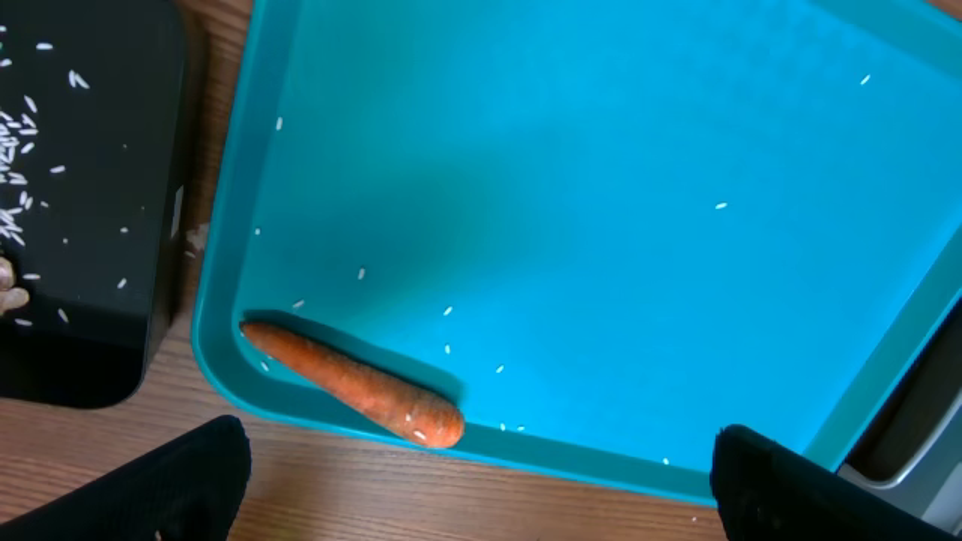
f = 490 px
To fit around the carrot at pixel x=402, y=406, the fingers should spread 2 cm.
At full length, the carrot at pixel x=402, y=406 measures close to 13 cm.
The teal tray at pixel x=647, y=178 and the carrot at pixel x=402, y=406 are 18 cm apart.
